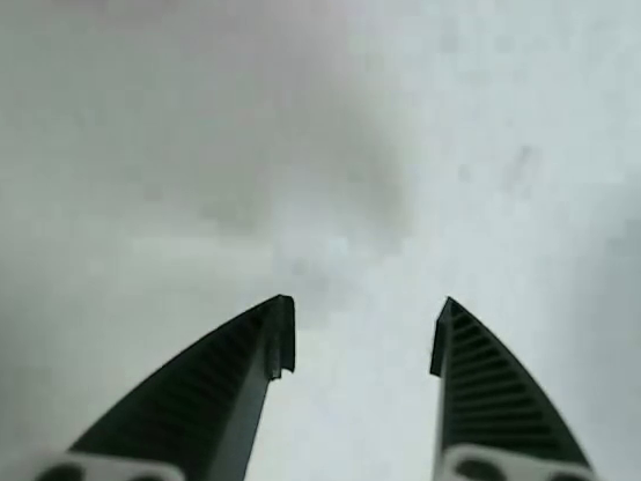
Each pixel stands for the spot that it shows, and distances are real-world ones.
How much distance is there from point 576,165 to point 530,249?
0.03m

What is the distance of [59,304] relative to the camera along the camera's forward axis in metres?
0.14

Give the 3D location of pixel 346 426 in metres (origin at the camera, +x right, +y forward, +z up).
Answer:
(0.008, 0.164, -0.057)

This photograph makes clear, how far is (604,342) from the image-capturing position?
6.57 inches

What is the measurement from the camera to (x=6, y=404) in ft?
0.49

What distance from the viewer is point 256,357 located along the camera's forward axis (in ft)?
0.36

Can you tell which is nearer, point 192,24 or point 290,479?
point 192,24

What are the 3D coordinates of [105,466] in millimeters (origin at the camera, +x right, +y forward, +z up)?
(-31, 75, -32)

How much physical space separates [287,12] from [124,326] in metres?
0.10

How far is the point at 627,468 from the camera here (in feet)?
0.59

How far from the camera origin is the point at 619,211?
156 mm

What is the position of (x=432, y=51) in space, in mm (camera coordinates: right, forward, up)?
(29, 138, 49)

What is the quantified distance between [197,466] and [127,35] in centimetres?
10.3

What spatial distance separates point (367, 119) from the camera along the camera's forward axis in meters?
0.14

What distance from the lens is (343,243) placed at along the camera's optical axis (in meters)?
0.15

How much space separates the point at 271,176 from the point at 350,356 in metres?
0.06

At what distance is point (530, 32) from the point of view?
140mm

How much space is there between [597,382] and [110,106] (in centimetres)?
16.6

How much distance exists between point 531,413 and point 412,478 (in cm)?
9.4
